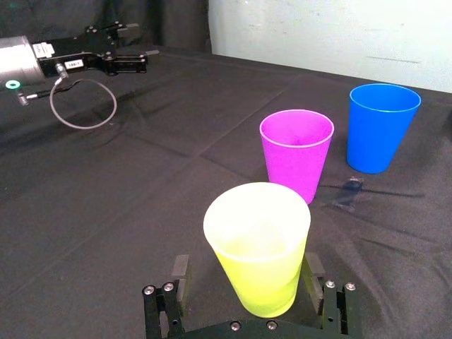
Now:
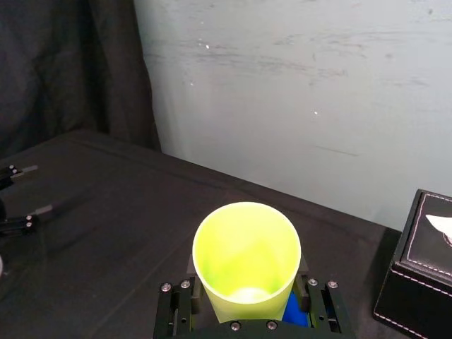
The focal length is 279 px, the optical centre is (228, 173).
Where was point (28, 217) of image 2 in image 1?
[141, 56]
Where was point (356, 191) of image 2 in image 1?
hidden
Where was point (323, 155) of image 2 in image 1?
[379, 67]
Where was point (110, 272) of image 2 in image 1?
[202, 122]
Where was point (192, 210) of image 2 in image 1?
[266, 89]
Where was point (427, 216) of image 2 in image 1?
out of view
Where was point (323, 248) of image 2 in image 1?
hidden
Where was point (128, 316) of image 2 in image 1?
[227, 144]
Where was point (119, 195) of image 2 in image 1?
[193, 81]
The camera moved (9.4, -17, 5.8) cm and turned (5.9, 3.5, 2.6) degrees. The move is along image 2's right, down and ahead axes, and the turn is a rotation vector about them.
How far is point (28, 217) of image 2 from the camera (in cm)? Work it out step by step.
In image 1: (141, 56)
Lens distortion: small
Without the rotation = (141, 56) rotated by (-5.9, -3.5, -2.6) degrees = (121, 91)
Parallax in y = 91 - 217 = -126 px
Pixels from centre = 91 - 173 = -82 px
Depth = (focal length * move down - pixels from centre * move ahead) / parallax = (279 * (-17) - (-82) * 5.8) / (-126) = (-4743 - (-475.6)) / (-126) = -4267.4 / (-126) = 33.9 cm
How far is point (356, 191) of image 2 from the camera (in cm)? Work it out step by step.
In image 1: hidden, so can't triangulate
Estimated depth ≈ 69.9 cm
